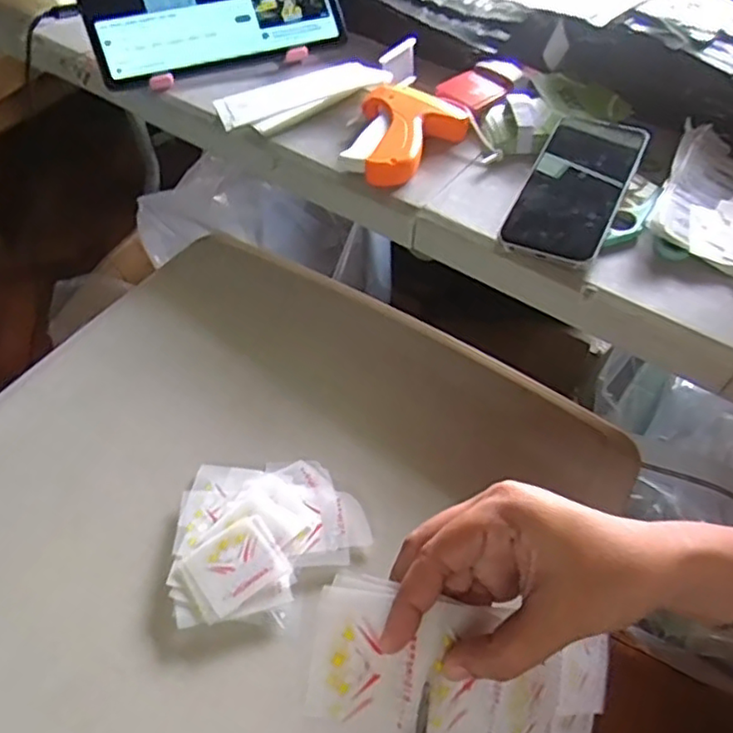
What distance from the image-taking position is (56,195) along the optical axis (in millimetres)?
1433

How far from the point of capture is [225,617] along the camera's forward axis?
415 millimetres

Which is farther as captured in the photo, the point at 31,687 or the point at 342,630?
the point at 31,687

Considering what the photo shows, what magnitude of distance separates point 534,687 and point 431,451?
20.9 centimetres

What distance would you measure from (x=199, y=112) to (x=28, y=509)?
39.2cm

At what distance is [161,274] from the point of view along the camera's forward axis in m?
0.59

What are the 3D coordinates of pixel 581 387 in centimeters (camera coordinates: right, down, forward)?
(28.7, 2.9, 84.9)

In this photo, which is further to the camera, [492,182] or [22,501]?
[492,182]

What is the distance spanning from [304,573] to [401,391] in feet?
0.54

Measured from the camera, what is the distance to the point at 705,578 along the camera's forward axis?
0.29 meters

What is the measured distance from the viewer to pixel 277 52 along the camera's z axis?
26.72 inches

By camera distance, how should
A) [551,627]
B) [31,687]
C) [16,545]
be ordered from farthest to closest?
[16,545]
[31,687]
[551,627]

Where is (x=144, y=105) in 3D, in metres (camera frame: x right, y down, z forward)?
(-0.220, -0.258, 0.670)

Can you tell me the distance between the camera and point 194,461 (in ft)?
1.63

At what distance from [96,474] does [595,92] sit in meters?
0.55

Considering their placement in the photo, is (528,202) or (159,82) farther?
(159,82)

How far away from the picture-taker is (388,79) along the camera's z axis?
2.090 feet

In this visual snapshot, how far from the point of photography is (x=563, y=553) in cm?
27.2

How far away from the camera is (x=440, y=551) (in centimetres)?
27.9

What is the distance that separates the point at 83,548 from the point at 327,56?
21.10 inches

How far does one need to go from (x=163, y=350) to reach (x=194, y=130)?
234 mm

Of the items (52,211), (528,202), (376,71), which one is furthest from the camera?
(52,211)

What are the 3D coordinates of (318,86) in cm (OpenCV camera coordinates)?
(-4.5, -27.1, 65.0)
